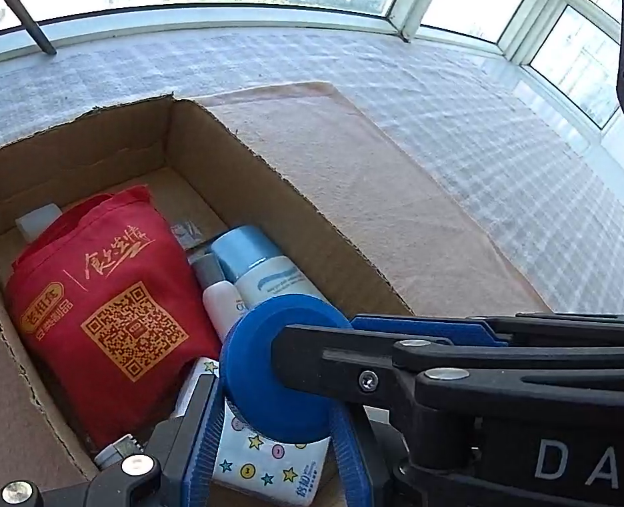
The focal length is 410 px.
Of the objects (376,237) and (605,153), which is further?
(605,153)

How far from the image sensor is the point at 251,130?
1.219 feet

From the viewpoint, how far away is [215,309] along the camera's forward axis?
205 mm

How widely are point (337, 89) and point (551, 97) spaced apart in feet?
3.509

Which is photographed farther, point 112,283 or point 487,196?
point 487,196

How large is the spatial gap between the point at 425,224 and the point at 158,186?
23.8cm

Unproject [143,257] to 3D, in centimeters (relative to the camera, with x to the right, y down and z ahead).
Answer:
(-8.0, 0.1, 18.4)

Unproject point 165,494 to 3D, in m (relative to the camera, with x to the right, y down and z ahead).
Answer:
(-0.028, 0.047, 0.066)

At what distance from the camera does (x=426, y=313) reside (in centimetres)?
30.5

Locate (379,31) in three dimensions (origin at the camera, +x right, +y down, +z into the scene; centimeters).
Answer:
(14.5, -45.5, 75.0)

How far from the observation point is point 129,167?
0.270 metres

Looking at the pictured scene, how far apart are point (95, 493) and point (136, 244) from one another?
0.473ft

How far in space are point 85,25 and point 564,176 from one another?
2.653 feet

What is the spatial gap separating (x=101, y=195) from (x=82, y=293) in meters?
0.065

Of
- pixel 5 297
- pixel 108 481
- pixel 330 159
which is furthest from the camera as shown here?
pixel 330 159

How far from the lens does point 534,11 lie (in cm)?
108.0

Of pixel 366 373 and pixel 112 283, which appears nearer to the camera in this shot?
pixel 366 373

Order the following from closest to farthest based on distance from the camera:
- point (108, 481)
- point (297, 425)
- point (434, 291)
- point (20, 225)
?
point (108, 481) < point (297, 425) < point (20, 225) < point (434, 291)

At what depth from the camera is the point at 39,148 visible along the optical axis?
20.2 cm

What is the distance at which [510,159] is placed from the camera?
58.1 cm

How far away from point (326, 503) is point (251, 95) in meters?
0.383

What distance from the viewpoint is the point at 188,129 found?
270 mm

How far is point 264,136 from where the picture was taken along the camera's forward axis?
0.372 m
